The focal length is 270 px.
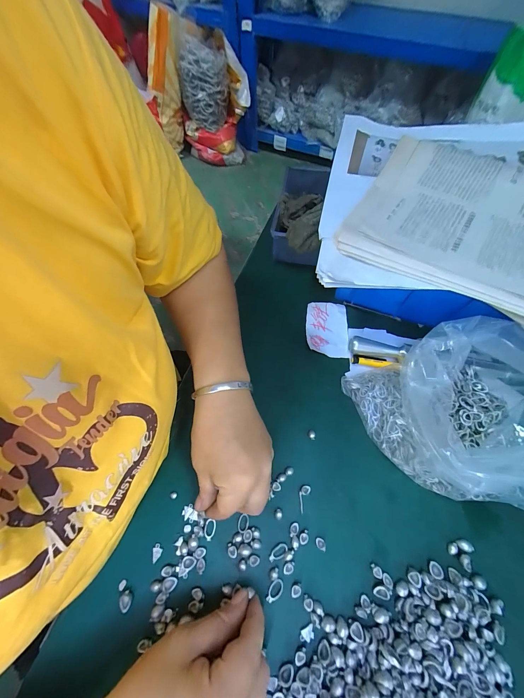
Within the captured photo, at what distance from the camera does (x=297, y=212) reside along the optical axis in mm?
350

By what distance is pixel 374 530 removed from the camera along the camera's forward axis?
0.251 meters

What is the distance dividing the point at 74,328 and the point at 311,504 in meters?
0.249

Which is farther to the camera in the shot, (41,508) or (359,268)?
(359,268)

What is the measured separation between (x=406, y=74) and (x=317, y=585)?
6.401ft

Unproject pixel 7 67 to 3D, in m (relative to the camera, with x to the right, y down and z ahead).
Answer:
(-0.087, -0.097, 0.092)

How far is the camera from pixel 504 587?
232 millimetres

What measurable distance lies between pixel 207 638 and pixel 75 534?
0.381ft

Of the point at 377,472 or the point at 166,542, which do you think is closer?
the point at 166,542

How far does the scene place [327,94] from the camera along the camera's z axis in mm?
1426

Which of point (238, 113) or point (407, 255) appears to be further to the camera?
point (238, 113)

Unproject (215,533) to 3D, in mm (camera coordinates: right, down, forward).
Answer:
(-43, 172, 248)

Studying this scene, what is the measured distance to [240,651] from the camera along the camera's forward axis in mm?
174

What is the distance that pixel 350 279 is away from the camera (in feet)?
0.848

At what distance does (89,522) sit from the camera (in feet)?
0.583

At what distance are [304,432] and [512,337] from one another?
0.217 m

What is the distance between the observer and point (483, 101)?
891 mm

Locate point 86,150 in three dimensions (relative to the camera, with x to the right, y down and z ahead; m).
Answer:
(-0.078, -0.089, 0.119)

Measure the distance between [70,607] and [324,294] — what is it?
1.310 ft

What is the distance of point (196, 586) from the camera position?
23.2cm

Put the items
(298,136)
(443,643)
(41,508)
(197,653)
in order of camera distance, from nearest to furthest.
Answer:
1. (41,508)
2. (197,653)
3. (443,643)
4. (298,136)

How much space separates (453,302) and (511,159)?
178mm

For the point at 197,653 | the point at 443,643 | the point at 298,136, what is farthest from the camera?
the point at 298,136
